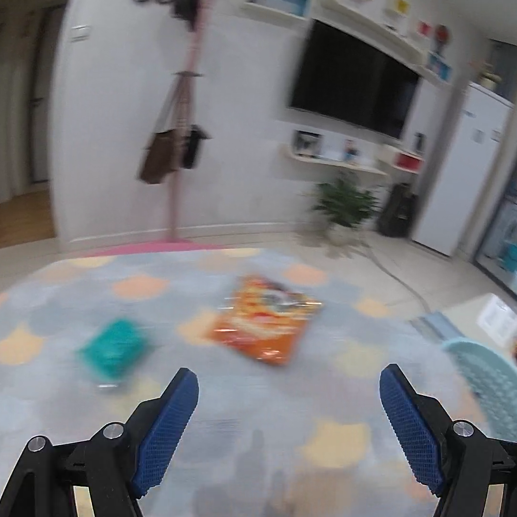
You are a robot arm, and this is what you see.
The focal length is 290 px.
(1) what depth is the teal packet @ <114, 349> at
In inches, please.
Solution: 7.3 inches
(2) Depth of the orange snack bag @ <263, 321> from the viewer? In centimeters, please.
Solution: 26.3 centimeters
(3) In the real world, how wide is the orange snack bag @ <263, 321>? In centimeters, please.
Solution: 7.5 centimeters
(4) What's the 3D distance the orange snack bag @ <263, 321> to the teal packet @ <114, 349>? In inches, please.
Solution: 5.2 inches
